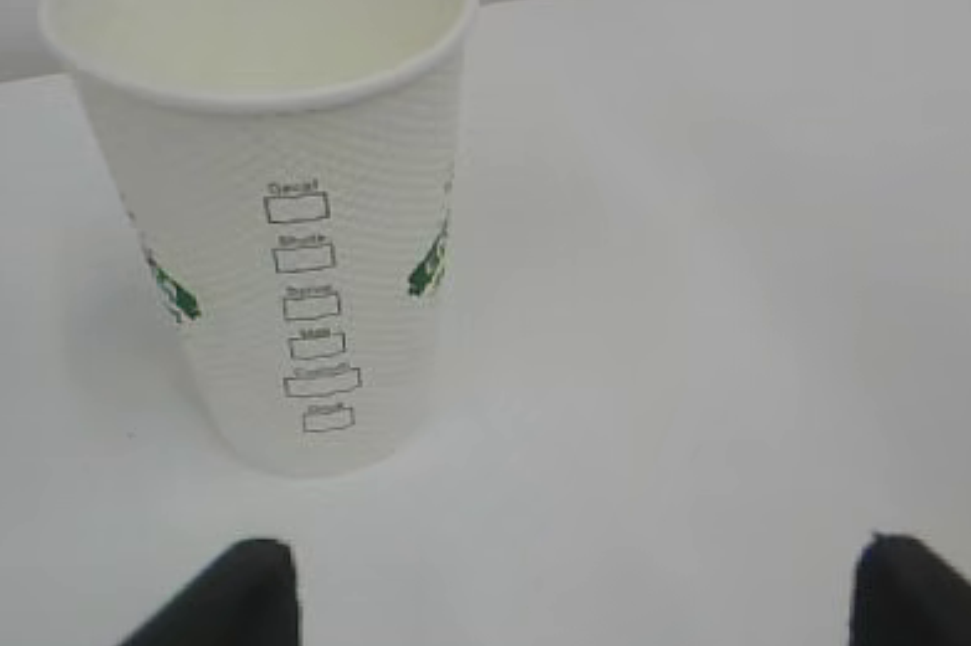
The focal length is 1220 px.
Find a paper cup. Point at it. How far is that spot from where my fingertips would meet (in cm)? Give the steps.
Where the fingertips would meet: pixel (577, 629), depth ~ 12.0 cm
Paper cup: pixel (266, 185), depth ~ 23.5 cm
Ahead = object depth - fingertip depth = 23.5 - 12.0 = 11.5 cm
Right of the fingertips ~ -5.7 cm
Down from the fingertips ~ -5.5 cm
Straight-line distance = sqrt(ahead**2 + right**2 + down**2) = sqrt(11.5**2 + (-5.7)**2 + (-5.5)**2) = 14.0 cm
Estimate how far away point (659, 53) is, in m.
0.48
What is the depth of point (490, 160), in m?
0.42
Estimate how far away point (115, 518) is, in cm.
29.6
